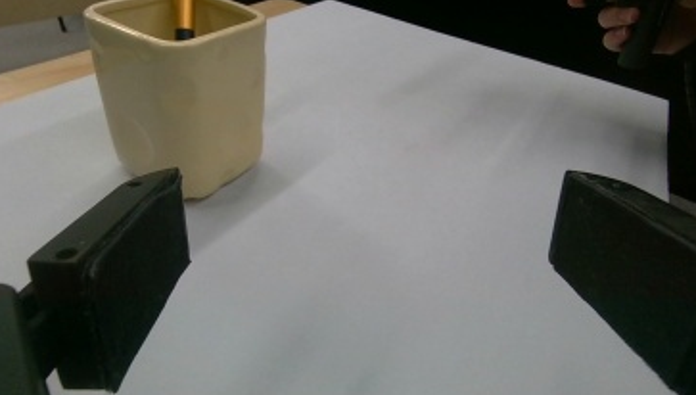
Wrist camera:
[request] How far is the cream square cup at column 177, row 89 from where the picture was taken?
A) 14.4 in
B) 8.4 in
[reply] B
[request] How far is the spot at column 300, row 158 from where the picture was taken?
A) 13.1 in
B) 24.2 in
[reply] A
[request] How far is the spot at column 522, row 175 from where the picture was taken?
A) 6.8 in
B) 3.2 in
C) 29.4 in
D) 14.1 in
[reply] D
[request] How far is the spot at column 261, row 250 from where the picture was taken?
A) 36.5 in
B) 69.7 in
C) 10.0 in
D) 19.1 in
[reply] C
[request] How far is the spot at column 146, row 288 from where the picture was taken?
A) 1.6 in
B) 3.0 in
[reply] B
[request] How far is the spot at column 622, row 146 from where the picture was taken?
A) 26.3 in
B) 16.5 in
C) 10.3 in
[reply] B
